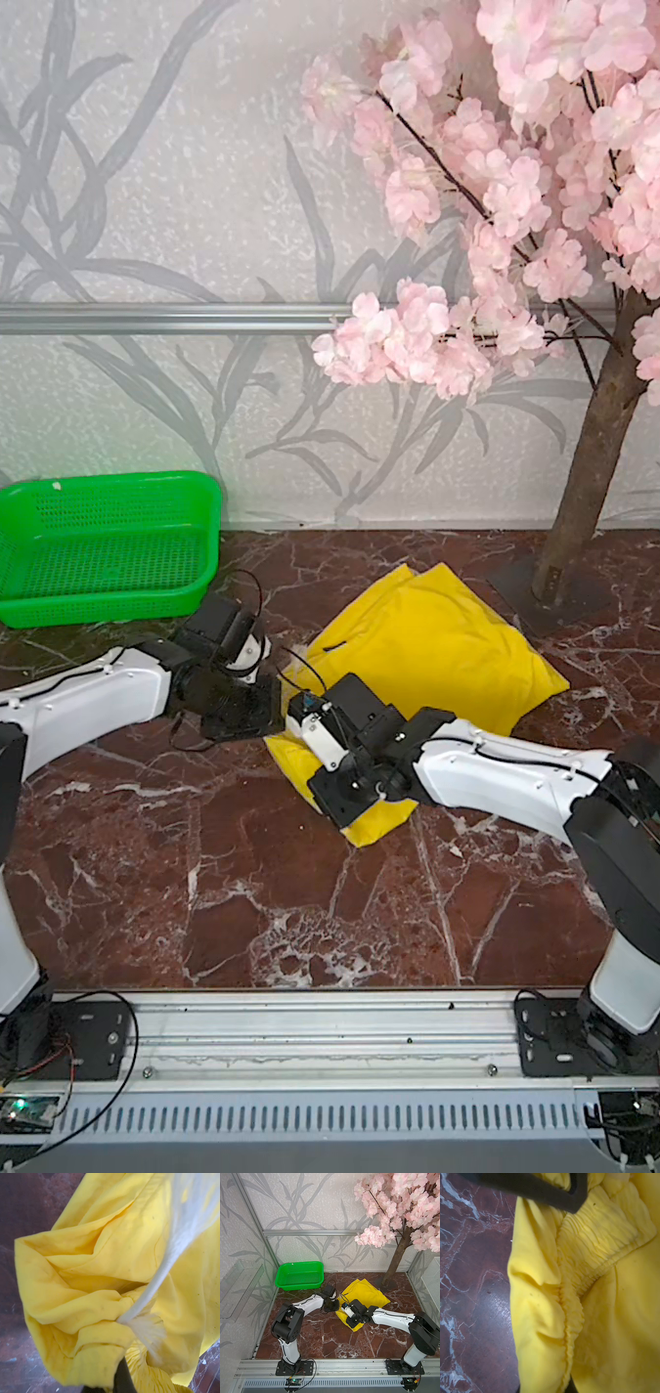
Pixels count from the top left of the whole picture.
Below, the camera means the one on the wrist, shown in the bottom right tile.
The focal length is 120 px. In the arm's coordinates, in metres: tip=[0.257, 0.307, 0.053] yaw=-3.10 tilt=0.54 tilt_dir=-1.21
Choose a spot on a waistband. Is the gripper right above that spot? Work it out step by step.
Waistband: pixel (602, 1236)
Going straight down, the gripper lands at: (554, 1333)
Gap right in the image ≈ 0.043 m
Gap up in the image ≈ 0.087 m
Image right, in the arm's axes = (cos(yaw), sin(yaw)) = (cos(-3.10), sin(-3.10)) = (-0.999, -0.042)
Image up, in the arm's axes = (-sin(yaw), cos(yaw)) = (0.042, -0.999)
Move = gap right × image right + gap up × image up = 0.043 × (-0.999, -0.042) + 0.087 × (0.042, -0.999) = (-0.039, -0.089) m
New position = tip + move = (0.257, 0.307) + (-0.039, -0.089) = (0.218, 0.218) m
Distance to move = √((-0.039)² + (-0.089)²) = 0.097 m
Lined up (within 0.02 m)? 0.097 ≥ 0.02, so no
